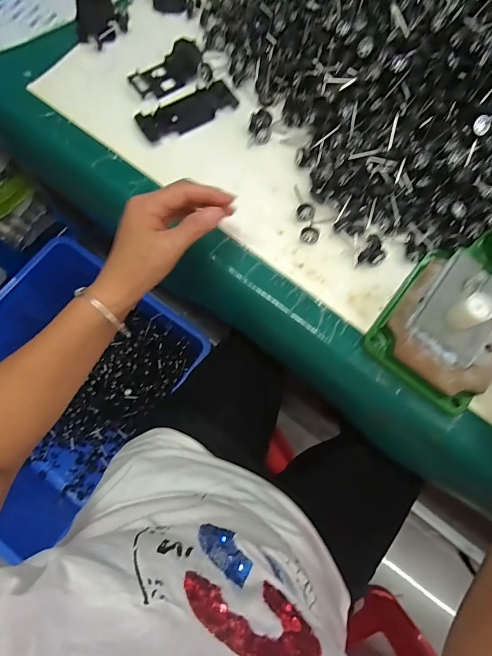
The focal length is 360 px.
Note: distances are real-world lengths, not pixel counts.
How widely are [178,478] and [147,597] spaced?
19.0 cm

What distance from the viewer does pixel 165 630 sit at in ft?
0.65

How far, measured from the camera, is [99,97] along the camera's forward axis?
1.430 ft

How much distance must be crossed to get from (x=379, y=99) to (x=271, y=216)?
0.18 m

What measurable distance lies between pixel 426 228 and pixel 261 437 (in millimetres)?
401

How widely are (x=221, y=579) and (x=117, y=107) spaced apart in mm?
495

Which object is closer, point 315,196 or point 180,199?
point 180,199

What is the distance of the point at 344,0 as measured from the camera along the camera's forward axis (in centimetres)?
42.9

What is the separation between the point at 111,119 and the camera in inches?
16.76

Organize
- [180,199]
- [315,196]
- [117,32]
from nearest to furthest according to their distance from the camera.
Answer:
[180,199] → [315,196] → [117,32]

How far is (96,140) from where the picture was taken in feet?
1.38

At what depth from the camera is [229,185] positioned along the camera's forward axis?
422mm

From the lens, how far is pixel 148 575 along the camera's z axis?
226 mm

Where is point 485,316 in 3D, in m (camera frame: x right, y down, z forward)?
(0.208, -0.010, 0.311)

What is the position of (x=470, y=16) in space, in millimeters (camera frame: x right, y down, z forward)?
(237, -329, 379)

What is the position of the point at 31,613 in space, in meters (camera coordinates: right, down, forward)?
(-0.109, 0.145, 0.182)

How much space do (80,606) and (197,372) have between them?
1.330ft

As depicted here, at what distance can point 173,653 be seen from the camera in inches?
7.45

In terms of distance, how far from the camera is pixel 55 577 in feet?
0.67

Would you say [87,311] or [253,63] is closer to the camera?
[87,311]

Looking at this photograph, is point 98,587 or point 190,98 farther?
point 190,98

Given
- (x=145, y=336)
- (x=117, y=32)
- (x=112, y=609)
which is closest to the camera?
(x=112, y=609)

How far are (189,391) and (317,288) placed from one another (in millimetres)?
294
